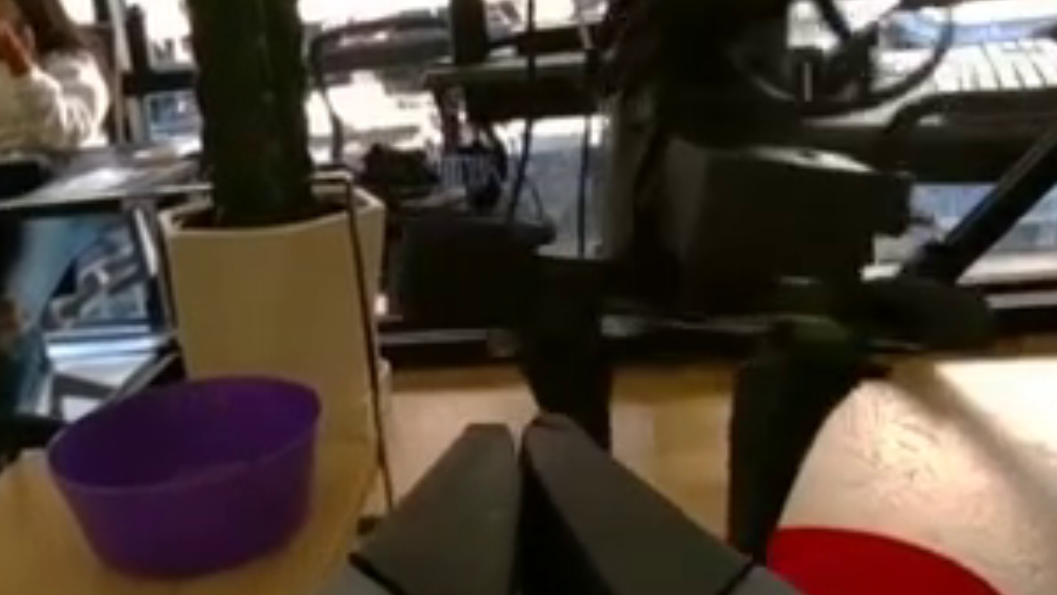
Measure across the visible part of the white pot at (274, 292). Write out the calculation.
Actual size ≈ 11.6 cm
Edges: (176, 318), (372, 318)
Size in the image = 372 - 176 = 196 px
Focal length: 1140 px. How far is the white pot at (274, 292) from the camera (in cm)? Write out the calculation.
Depth = focal length · actual size / size in the image = 1140 · 11.6 / 196 = 67.5 cm
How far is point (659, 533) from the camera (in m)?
0.078
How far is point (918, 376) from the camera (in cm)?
68.9
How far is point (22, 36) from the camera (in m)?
2.535
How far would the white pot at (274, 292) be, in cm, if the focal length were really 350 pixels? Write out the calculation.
Depth = focal length · actual size / size in the image = 350 · 11.6 / 196 = 20.7 cm
